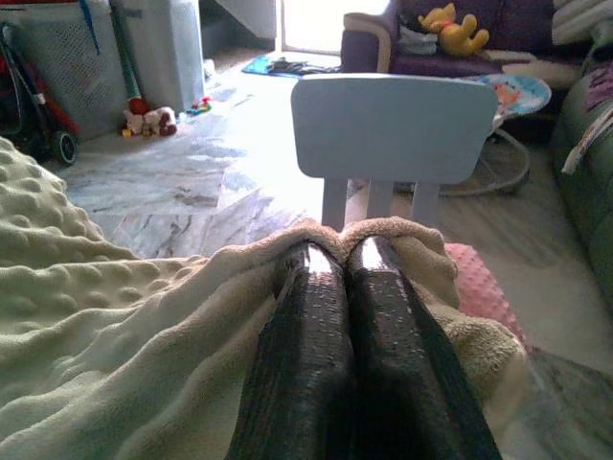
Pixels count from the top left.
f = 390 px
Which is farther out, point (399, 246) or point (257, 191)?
point (257, 191)
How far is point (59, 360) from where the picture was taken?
0.14 m
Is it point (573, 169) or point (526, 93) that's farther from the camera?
point (526, 93)
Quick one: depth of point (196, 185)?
1.49 m
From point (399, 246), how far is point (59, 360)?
0.13 m
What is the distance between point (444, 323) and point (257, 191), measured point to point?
1.40 m
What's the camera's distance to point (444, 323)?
0.10 m
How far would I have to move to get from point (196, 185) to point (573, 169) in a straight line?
1.27 m
